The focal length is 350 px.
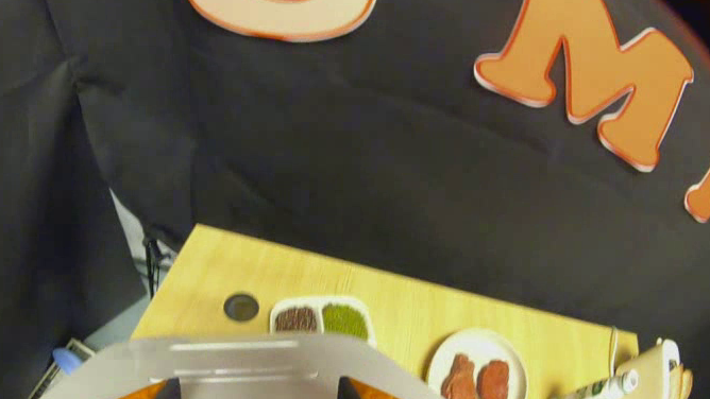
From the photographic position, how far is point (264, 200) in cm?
65.8

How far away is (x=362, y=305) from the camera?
21.11 inches

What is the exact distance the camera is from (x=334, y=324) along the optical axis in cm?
49.6

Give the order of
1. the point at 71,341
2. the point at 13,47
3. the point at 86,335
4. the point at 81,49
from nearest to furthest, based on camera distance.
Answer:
the point at 13,47
the point at 81,49
the point at 71,341
the point at 86,335

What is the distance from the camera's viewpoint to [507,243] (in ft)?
1.827

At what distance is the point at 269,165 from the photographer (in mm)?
598

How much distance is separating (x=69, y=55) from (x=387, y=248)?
30.93 inches

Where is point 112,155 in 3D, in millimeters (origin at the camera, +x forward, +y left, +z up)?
(642, 549, 144)

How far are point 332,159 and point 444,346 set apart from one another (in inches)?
15.24

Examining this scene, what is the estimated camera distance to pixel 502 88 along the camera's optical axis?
0.397 meters

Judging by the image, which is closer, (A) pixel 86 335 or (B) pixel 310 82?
(B) pixel 310 82

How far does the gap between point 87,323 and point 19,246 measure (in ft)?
1.549

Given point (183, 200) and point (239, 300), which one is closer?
point (239, 300)

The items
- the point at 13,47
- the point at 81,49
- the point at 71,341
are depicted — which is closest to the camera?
the point at 13,47

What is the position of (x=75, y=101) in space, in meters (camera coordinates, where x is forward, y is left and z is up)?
(0.513, 0.552, 0.275)

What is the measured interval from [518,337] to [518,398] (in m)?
0.146

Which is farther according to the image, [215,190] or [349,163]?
[215,190]

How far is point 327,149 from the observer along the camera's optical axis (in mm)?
540

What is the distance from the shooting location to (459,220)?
1.827 feet

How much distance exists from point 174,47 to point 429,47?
1.402 feet

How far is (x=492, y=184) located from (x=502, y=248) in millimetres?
153

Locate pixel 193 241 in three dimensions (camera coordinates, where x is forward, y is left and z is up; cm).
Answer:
(58.4, 30.3, -8.6)

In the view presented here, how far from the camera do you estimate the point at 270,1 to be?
39.4cm
